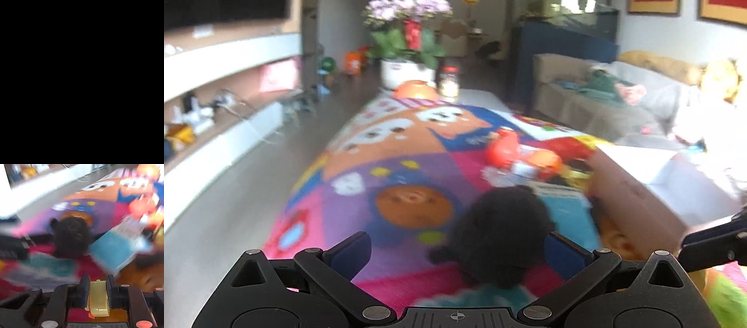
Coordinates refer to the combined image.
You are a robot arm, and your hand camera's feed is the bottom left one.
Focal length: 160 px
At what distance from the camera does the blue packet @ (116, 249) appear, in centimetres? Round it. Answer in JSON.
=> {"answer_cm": 27}
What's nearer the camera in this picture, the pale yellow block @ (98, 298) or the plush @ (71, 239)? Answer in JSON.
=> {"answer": "pale yellow block"}
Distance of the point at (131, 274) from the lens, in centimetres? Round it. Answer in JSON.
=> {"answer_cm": 27}
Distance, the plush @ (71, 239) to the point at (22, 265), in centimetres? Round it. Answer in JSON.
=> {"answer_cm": 13}
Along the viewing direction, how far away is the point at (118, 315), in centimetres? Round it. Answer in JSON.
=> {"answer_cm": 22}
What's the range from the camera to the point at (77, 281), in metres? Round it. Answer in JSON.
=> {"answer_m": 0.27}
